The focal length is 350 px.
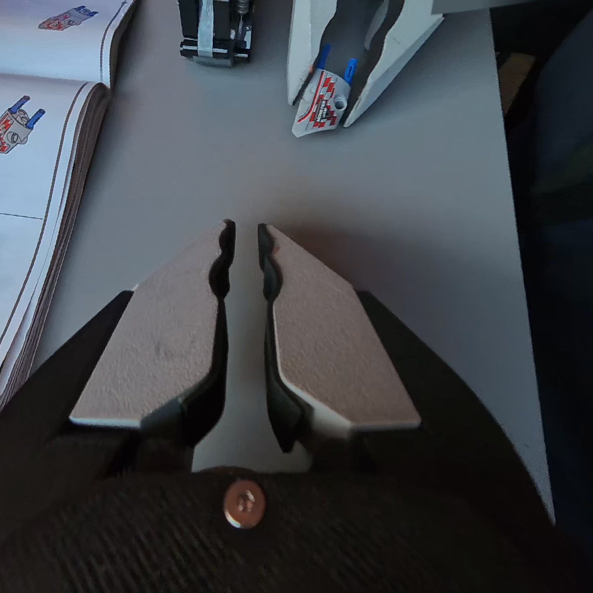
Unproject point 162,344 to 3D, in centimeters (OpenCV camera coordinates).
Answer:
(-3.1, 1.0, 7.8)

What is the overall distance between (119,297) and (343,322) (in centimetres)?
5.8

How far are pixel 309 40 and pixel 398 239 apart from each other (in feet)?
0.351

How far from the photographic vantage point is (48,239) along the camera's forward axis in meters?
0.147

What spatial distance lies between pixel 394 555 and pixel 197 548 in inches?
1.00

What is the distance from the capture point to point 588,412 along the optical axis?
7.66 inches

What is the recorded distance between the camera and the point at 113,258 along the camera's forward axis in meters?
0.157

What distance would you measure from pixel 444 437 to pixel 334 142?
165 millimetres

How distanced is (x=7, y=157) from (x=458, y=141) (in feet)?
0.774

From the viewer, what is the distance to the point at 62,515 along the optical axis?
48 millimetres

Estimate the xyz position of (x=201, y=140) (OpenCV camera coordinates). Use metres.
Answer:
(-0.053, -0.088, 0.180)

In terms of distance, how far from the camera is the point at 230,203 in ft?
0.568

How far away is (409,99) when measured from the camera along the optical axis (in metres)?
0.206

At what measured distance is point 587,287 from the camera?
0.637 ft

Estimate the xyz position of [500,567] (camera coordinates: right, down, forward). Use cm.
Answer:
(2.5, 3.3, 5.3)

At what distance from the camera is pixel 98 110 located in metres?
0.166

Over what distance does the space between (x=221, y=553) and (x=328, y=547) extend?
0.014 meters

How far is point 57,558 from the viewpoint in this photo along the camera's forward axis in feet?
0.147
